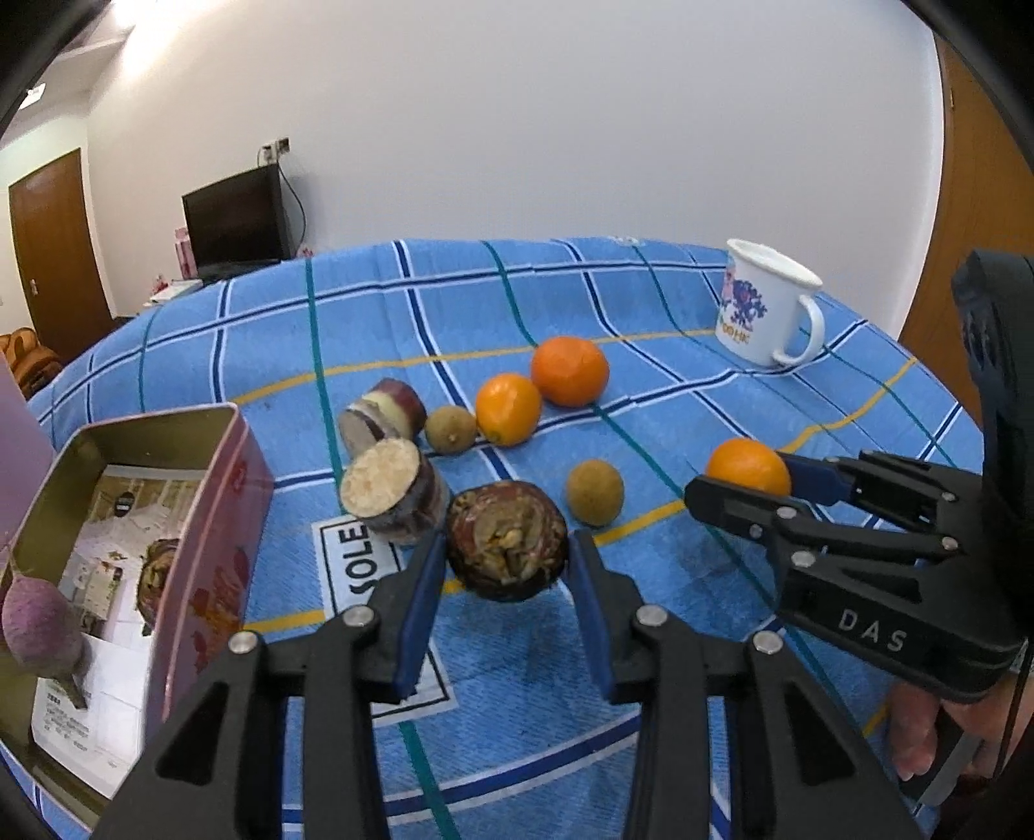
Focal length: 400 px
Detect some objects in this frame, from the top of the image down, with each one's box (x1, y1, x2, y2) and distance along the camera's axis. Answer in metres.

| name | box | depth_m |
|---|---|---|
| black monitor | [182, 165, 293, 278] | 1.244 |
| white enamel mug | [716, 238, 825, 367] | 0.260 |
| sugarcane piece | [338, 377, 427, 459] | 0.182 |
| brown longan fruit | [425, 405, 478, 454] | 0.193 |
| sugarcane piece | [340, 438, 450, 545] | 0.137 |
| brown longan fruit | [565, 459, 624, 527] | 0.164 |

